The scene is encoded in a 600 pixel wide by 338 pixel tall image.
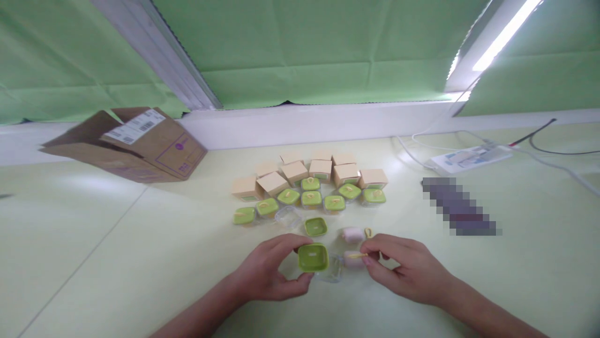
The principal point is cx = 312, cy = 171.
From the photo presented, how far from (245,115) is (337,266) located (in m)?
0.526

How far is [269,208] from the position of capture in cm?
32.0

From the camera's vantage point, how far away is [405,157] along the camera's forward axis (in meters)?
0.482

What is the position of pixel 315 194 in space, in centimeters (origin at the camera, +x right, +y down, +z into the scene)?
(0.6, 6.8, 33.8)

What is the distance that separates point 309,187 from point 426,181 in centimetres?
30.3

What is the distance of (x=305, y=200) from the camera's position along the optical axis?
329 millimetres

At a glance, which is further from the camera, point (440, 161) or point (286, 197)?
point (440, 161)

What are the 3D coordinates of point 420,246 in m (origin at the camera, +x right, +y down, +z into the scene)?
(0.136, 0.126, 0.193)

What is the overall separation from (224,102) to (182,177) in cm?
34.4

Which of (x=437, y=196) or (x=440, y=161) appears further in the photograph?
(x=440, y=161)

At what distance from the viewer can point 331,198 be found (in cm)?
32.9

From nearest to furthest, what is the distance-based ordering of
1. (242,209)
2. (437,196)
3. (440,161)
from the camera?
(242,209) < (437,196) < (440,161)

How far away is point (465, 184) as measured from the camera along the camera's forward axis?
13.57 inches

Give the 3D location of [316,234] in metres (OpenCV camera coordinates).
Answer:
(0.007, 0.173, 0.315)

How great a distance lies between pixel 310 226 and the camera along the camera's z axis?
32.5 centimetres

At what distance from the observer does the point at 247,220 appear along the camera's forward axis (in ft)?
1.003

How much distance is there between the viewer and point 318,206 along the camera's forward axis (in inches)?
13.35

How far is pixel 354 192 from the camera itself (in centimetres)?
33.7

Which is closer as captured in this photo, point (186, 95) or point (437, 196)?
point (437, 196)

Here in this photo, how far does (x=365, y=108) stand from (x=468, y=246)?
49.2 cm

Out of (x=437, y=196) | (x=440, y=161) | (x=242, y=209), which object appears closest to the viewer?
(x=242, y=209)

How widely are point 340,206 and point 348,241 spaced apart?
0.277ft

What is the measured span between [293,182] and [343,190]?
0.124m
